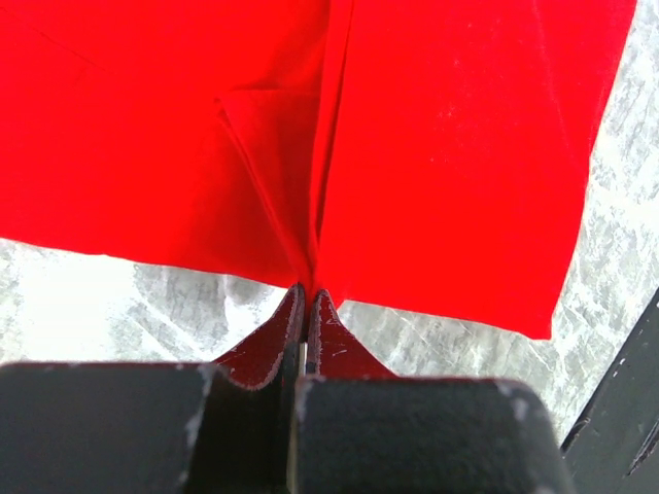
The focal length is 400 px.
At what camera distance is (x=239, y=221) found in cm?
19.7

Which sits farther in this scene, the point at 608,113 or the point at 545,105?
the point at 608,113

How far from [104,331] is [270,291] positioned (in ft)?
0.27

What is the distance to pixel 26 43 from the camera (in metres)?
0.16

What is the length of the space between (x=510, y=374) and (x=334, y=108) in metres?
0.21

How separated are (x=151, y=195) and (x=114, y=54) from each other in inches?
2.45

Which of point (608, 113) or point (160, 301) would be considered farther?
point (608, 113)

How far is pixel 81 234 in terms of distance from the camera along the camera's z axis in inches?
7.17

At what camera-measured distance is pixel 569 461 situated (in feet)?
0.98

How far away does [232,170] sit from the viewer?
19.2 cm

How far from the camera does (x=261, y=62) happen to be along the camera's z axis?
0.622ft

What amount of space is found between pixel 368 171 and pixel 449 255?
0.220 feet

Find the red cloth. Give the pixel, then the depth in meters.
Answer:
(432,154), 0.215 meters

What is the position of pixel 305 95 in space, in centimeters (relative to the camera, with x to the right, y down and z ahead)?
(-1.1, -7.5, 19.4)

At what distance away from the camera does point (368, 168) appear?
0.21 metres

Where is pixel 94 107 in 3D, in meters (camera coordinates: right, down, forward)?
(-0.103, -0.062, 0.175)

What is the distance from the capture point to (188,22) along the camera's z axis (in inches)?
6.99

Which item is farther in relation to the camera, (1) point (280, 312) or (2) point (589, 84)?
(2) point (589, 84)
